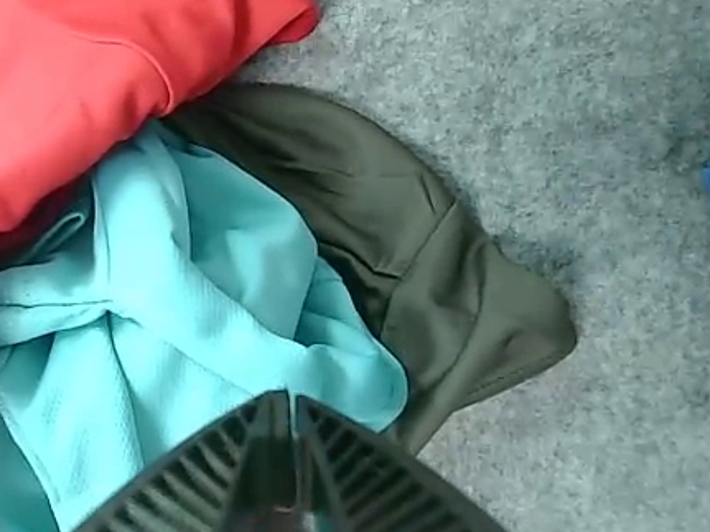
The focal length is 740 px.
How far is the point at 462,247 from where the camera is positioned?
0.857 feet

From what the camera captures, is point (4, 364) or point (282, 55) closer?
point (4, 364)

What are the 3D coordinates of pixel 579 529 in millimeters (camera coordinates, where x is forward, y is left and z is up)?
(265, -79, -94)

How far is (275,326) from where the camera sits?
0.725ft

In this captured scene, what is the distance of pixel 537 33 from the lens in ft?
0.888

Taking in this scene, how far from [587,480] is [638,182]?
0.106 meters

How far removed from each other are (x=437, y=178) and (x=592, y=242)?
2.32 inches

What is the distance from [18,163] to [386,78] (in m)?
0.138

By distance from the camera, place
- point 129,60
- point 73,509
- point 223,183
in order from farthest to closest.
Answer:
point 223,183 → point 129,60 → point 73,509

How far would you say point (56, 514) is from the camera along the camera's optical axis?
0.644ft

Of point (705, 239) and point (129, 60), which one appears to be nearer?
point (129, 60)

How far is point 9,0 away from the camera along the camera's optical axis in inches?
10.69

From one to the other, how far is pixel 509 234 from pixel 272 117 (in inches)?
3.87

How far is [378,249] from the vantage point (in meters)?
0.265

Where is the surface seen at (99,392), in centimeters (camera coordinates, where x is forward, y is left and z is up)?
(20.0, 7.0, -3.5)

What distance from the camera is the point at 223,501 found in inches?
3.89

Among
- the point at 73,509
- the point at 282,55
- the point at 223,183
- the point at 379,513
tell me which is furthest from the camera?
the point at 282,55

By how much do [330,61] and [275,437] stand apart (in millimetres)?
199

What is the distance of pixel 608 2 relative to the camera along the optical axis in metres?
0.265

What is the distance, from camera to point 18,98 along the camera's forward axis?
0.730 feet

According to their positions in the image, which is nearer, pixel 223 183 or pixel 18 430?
pixel 18 430

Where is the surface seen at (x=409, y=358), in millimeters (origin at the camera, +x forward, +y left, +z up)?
(255, -19, -32)

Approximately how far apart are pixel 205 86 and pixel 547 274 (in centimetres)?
13.7
